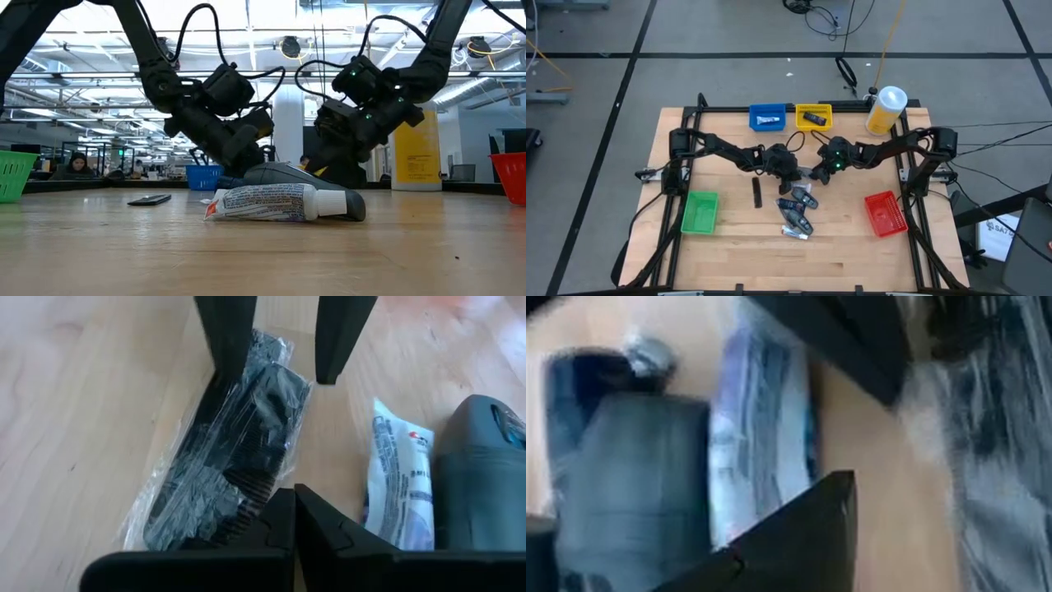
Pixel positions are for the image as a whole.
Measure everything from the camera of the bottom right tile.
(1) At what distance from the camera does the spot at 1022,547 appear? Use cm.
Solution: 12
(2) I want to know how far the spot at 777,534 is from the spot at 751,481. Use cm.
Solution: 7
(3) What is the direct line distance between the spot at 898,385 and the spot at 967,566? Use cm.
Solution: 5
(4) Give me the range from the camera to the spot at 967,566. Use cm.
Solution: 13
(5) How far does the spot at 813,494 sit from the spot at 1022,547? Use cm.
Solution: 5
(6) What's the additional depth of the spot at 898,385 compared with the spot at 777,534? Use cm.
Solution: 8
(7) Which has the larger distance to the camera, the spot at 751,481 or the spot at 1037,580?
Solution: spot at 751,481
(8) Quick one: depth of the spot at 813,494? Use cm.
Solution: 10
